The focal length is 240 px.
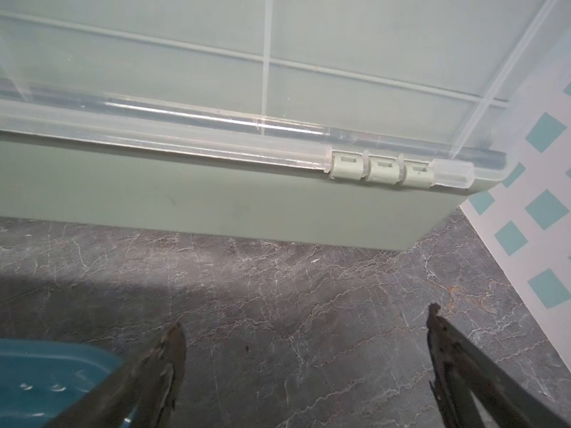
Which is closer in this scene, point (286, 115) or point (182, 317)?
point (286, 115)

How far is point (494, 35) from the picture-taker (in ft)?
0.32

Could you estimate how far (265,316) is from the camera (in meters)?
0.18

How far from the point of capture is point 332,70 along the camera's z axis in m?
0.11

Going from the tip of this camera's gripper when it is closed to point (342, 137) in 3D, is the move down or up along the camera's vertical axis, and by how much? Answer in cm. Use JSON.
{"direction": "up", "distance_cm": 8.8}

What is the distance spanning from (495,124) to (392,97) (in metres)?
0.07

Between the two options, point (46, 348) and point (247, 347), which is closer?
point (46, 348)

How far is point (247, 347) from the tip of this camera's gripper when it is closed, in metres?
0.09

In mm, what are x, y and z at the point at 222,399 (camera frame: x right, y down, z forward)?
(-37, 104, 149)

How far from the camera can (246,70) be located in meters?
0.11

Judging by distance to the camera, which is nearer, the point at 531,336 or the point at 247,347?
the point at 247,347

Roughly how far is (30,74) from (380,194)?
189 mm

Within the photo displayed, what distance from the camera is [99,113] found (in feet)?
0.39

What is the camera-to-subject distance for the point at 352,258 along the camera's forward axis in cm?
21.8

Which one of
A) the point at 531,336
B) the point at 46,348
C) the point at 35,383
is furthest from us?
the point at 531,336

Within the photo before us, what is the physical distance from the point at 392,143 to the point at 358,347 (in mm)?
135

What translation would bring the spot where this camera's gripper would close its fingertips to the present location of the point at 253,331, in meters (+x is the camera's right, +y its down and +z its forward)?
(-0.030, 0.029, 0.078)

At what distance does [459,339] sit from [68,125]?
0.18 m

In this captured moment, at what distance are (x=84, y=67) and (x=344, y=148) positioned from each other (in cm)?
12.8

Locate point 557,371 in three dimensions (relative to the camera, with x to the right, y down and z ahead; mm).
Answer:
(212, 115, 172)

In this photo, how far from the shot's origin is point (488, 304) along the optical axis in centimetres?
20.2

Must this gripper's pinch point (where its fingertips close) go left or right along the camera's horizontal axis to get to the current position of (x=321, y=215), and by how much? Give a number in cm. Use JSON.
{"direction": "right", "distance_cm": 1.9}

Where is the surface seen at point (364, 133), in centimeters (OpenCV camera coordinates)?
(4.4, -4.2, 13.0)

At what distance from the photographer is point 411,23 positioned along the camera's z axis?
97 millimetres

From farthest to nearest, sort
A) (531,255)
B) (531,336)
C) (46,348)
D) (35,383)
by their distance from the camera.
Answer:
1. (531,255)
2. (531,336)
3. (35,383)
4. (46,348)

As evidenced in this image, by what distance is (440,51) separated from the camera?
0.338 ft

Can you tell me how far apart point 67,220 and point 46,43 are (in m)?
0.13
